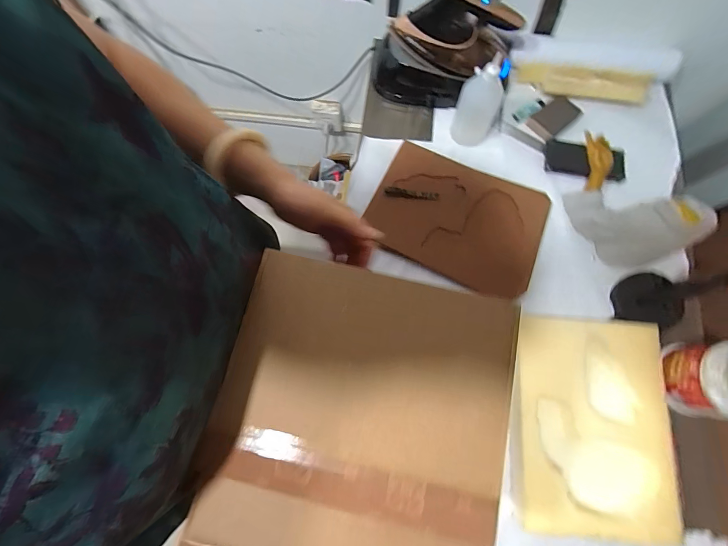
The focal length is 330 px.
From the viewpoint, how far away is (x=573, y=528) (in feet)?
1.69

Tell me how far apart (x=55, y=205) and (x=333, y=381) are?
0.741 feet

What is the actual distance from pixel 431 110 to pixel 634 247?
0.49 metres

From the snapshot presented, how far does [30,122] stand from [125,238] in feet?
0.21

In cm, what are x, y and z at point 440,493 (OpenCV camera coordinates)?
(6.2, 17.9, 27.1)

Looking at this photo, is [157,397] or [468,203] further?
[468,203]

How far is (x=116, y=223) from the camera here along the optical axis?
18.1 cm

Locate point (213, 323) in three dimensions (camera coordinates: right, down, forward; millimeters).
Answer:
(-108, 36, 239)

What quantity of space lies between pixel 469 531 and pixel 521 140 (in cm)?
73.6

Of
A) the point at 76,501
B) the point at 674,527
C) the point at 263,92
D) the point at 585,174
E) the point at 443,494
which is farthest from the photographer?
the point at 263,92

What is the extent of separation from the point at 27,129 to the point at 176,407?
0.542 feet

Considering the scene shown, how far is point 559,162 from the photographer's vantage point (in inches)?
28.15

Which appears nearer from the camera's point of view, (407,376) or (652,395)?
(407,376)

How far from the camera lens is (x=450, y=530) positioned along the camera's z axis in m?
0.27

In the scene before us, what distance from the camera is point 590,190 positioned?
66.2 cm

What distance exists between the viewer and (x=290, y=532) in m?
0.27

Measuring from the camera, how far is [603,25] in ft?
2.48

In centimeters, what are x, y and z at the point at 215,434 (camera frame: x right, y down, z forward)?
(-12.6, 13.6, 28.3)

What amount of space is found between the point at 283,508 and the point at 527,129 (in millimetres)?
820

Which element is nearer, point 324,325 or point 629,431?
point 324,325

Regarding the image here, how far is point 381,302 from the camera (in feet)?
1.03

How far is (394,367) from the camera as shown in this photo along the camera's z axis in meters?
0.30

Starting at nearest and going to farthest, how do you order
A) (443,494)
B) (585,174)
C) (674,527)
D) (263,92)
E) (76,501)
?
1. (76,501)
2. (443,494)
3. (674,527)
4. (585,174)
5. (263,92)
